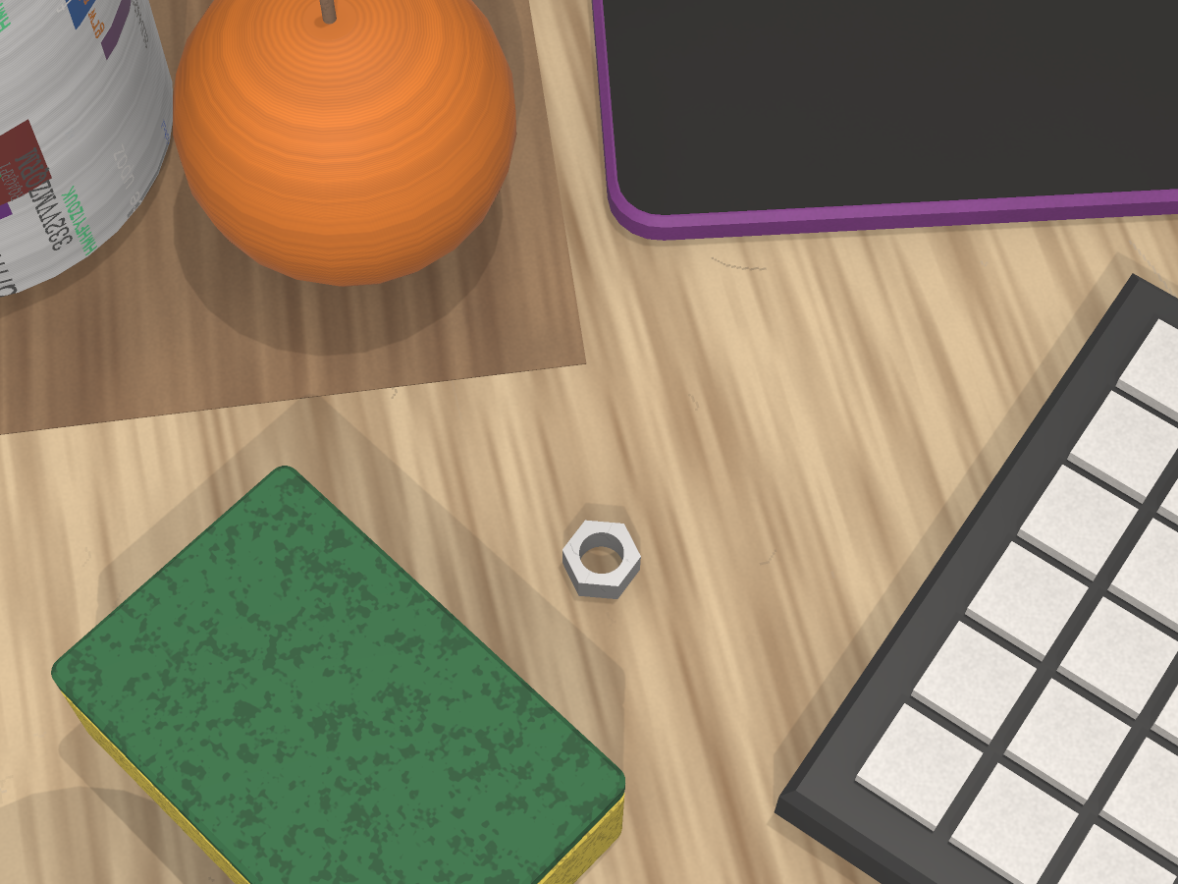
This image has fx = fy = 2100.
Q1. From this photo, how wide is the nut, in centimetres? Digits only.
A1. 1.4

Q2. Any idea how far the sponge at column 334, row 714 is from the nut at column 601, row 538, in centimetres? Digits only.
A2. 6.9

